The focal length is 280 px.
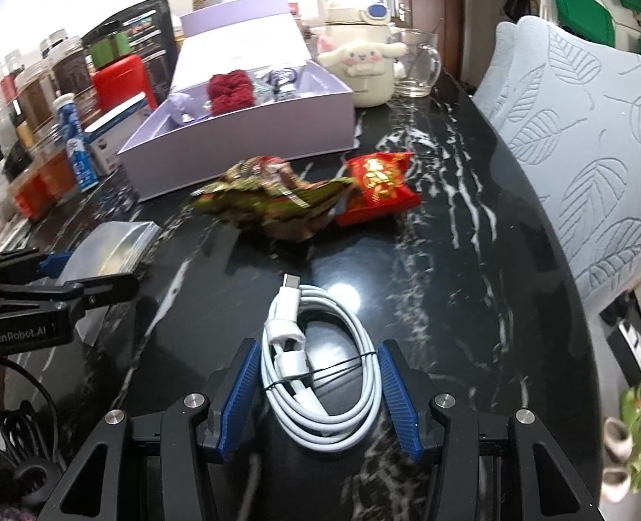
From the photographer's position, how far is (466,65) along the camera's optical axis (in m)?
2.647

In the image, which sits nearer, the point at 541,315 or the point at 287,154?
the point at 541,315

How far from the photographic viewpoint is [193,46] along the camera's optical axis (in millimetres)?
384

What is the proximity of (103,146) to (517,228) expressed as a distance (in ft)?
1.585

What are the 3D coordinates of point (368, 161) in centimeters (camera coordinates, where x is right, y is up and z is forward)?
(3.2, 6.7, 18.2)

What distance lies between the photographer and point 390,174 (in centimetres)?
17.4

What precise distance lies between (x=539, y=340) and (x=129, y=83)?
582 mm

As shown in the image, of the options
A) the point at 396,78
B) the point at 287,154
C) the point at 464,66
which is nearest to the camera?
the point at 287,154

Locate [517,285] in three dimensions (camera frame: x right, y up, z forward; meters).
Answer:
(0.121, -0.014, 0.143)

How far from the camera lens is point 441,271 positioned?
0.155m

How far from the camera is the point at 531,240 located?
0.541ft

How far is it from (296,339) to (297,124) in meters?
0.189

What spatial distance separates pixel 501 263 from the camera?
0.155 m

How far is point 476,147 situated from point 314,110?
0.578ft

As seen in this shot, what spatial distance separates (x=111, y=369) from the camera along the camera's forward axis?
129 mm

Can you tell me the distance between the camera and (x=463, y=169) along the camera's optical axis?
22.5 cm

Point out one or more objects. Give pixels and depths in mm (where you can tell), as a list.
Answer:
- red packet [378,186]: 171 mm
- white plush-faced kettle [362,59]: 258 mm
- green snack packet [275,200]: 147 mm
- grey leaf-pattern cushion [578,140]
- glass mug [418,63]
- coiled white cable [321,370]

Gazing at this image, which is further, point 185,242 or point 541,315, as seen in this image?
point 185,242
